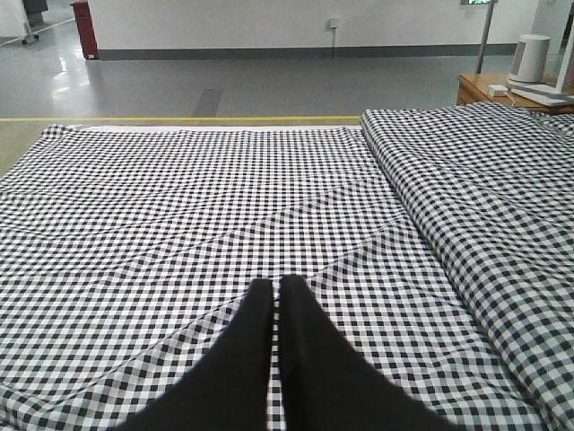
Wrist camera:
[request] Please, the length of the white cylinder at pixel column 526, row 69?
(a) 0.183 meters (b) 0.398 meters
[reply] (a)
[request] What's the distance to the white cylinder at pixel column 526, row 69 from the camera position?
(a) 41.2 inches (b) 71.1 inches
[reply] (b)
